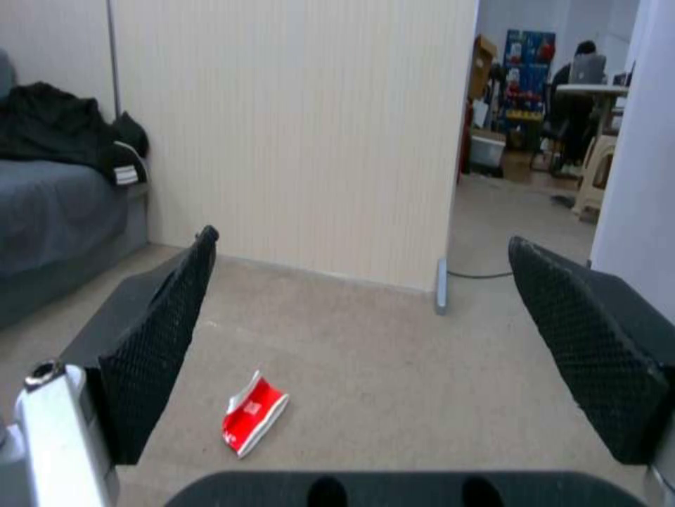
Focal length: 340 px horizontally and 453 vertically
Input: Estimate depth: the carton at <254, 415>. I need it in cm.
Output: roughly 71.8 cm
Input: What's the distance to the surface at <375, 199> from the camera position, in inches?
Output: roughly 51.1 in
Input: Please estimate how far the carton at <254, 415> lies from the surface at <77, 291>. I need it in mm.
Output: roughly 812 mm
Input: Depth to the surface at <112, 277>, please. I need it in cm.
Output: roughly 122.5 cm
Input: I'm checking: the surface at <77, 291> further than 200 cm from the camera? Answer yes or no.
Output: no
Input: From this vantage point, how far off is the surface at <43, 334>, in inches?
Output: roughly 36.7 in
